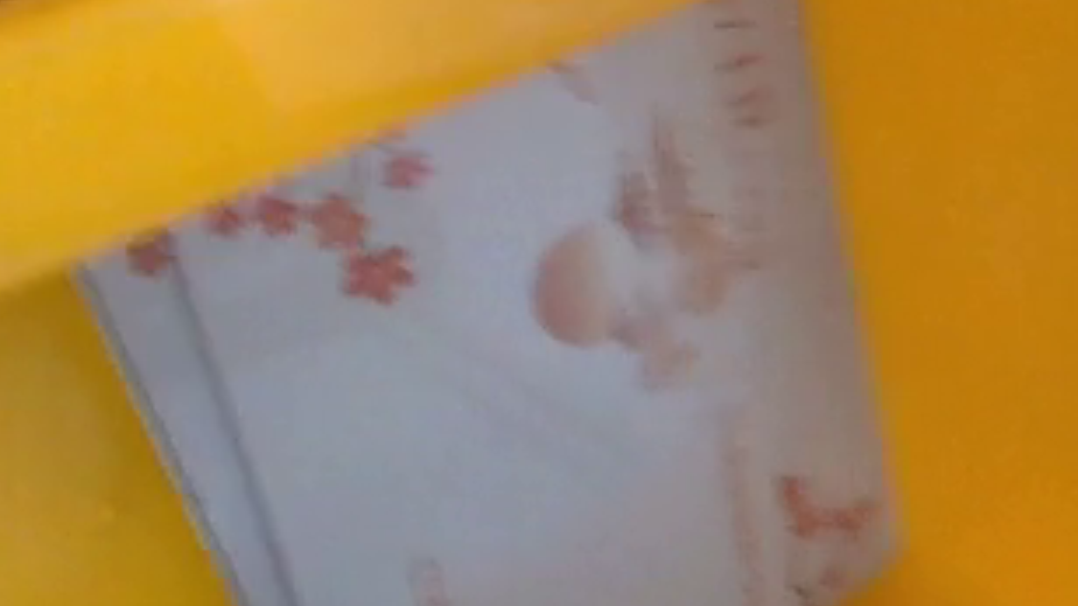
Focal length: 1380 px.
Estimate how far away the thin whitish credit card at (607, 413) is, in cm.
14.0
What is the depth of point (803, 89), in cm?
13.8
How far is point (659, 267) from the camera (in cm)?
13.5
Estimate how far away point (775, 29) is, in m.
0.134
